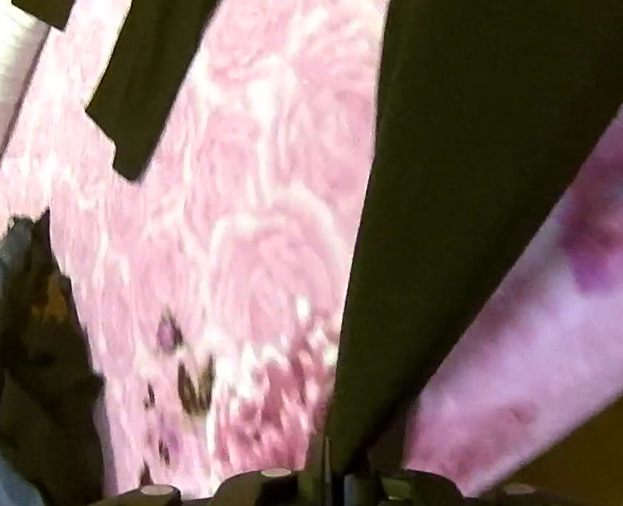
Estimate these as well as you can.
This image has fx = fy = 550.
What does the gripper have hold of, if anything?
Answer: A piece of dark cloth.
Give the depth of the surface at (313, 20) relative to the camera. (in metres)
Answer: 0.358
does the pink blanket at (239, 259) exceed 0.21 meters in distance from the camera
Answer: Yes.
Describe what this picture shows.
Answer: A gripper's fingertips are at the bottom edge, with a long piece of dark cloth rising from them over a pink rose-patterned fabric, and more dark clothing lies to the left.
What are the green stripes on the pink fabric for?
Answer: It has no green stripes; it has a floral pattern.
